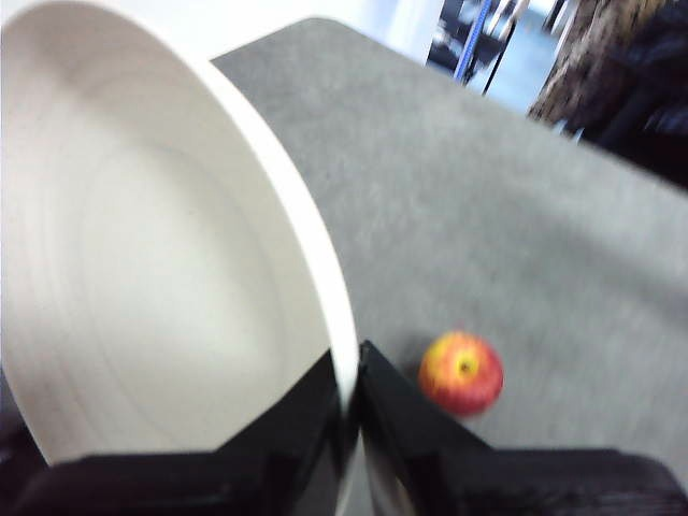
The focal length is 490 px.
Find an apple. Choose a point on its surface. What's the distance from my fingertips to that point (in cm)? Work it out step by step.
Where the fingertips would meet: pixel (355, 376), depth: about 12.3 cm
Apple: pixel (459, 375), depth: about 41.8 cm
Ahead = object depth - fingertip depth = 41.8 - 12.3 = 29.5 cm
Right of the fingertips: about 9.1 cm
Down from the fingertips: about 7.0 cm
Total distance = sqrt(ahead^2 + right^2 + down^2) = sqrt(29.5^2 + 9.1^2 + 7.0^2) = 31.7 cm
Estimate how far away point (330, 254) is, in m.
0.110
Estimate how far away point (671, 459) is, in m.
0.468
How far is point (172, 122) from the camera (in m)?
0.155
